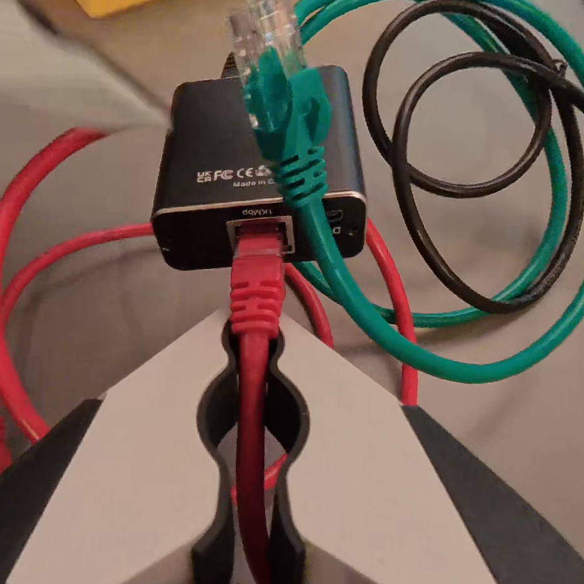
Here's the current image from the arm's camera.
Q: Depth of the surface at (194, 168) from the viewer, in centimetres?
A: 13.6cm
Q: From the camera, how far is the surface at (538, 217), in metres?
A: 0.269m
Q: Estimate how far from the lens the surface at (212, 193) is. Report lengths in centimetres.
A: 13.0cm
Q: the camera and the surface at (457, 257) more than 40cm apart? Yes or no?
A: no
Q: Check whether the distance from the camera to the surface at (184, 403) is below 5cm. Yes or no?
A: no
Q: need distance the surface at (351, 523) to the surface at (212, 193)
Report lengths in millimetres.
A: 87mm
